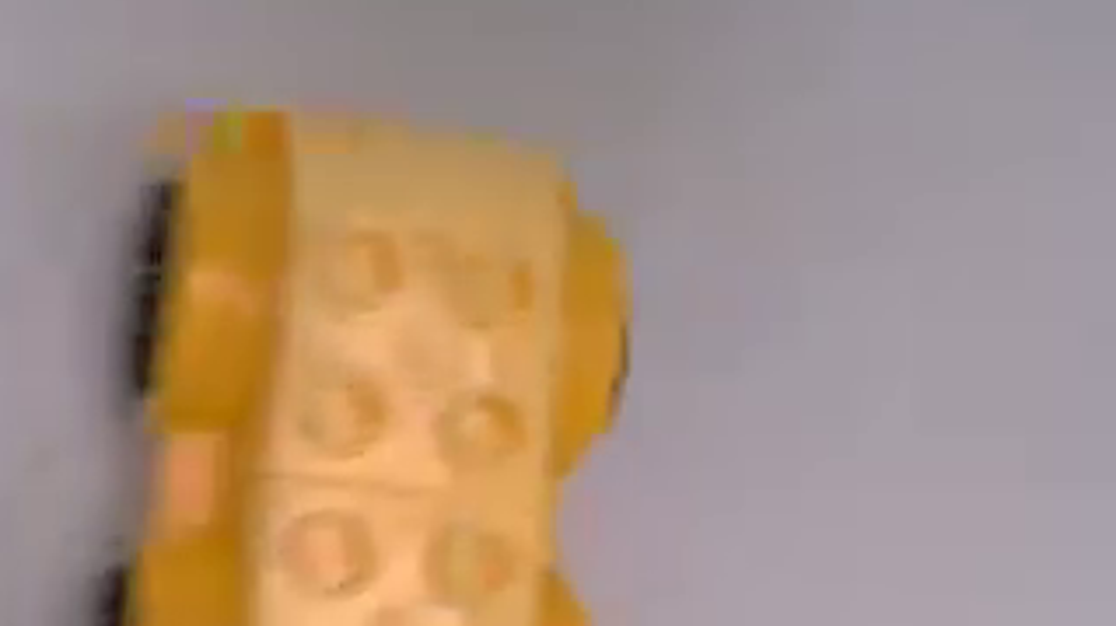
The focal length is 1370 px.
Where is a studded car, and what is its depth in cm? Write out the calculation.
Location: (390, 505)
Edge pixels: (137, 487), (554, 536)
Span in the image = √((554 − 137)² + (536 − 487)²) = 420 px
Actual span ≈ 4.9 cm
Distance = focal length × actual span ÷ span in the image = 1370 × 4.9 ÷ 420 = 16.0 cm
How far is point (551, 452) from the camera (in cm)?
15.8
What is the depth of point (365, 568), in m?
0.145
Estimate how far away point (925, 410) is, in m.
0.212
